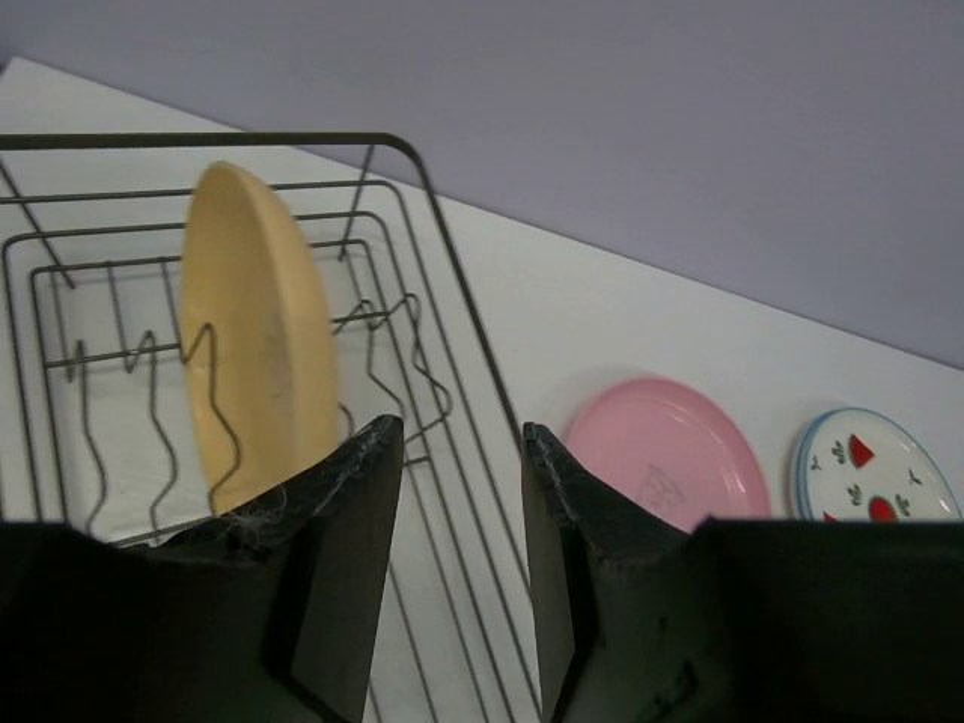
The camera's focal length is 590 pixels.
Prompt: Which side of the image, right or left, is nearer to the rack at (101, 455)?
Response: Left.

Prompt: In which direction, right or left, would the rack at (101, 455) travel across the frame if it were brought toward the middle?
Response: Right.

